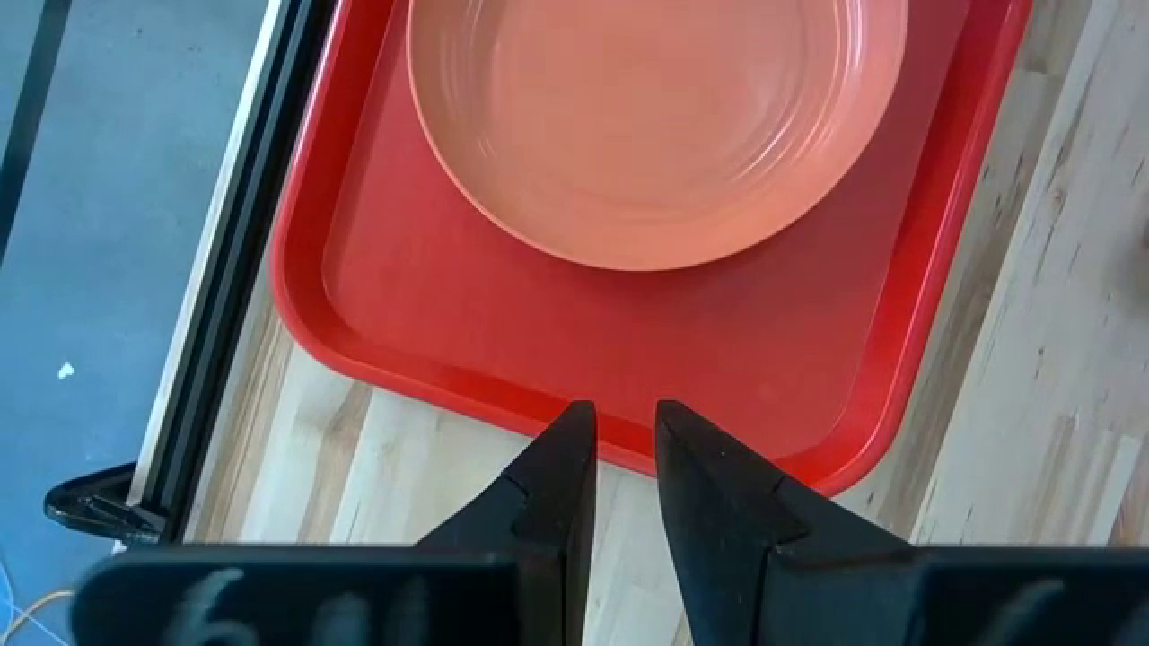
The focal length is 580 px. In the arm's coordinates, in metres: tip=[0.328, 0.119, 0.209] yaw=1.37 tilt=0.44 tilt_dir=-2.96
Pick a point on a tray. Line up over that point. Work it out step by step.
Tray: at (772, 334)
Spot straight below the gripper: (666, 383)
Error right in the image ≈ 0.058 m
Error up in the image ≈ 0.026 m
Image right, in the arm's axes = (cos(yaw), sin(yaw)) = (cos(1.37), sin(1.37)) = (0.199, 0.980)
Image up, in the arm's axes = (-sin(yaw), cos(yaw)) = (-0.980, 0.199)
Move = error right × image right + error up × image up = 0.058 × (0.199, 0.980) + 0.026 × (-0.980, 0.199) = (-0.014, 0.062) m
Target = tip + move = (0.328, 0.119) + (-0.014, 0.062) = (0.314, 0.181) m
Length of the move = √((-0.014)² + 0.062²) = 0.064 m
Already lined up (within 0.02 m)? 0.064 ≥ 0.02, so no
